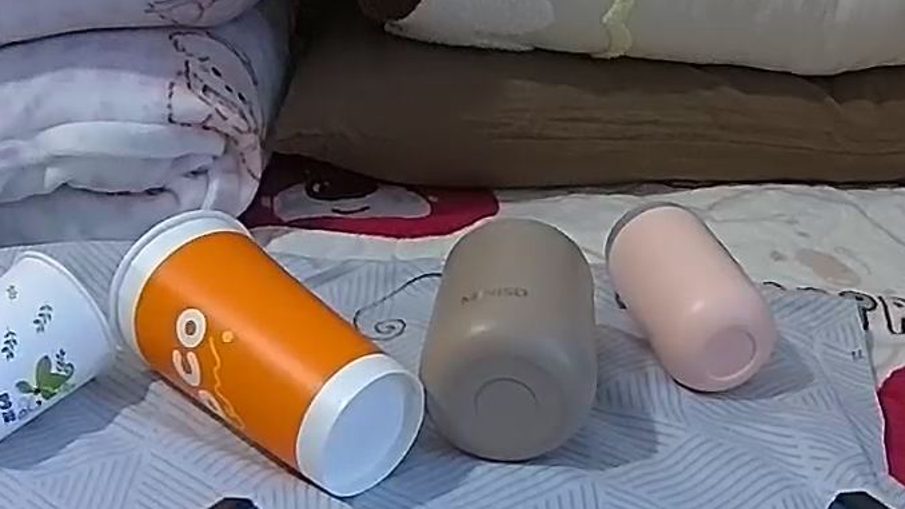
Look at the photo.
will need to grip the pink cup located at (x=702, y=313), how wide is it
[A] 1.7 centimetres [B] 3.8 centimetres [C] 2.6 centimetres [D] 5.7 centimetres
D
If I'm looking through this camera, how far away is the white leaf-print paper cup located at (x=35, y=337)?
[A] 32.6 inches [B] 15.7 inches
B
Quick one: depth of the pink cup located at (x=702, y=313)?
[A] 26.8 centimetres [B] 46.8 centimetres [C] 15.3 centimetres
B
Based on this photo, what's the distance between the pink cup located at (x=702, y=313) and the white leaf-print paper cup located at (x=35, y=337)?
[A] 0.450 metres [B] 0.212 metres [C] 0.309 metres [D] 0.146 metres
C
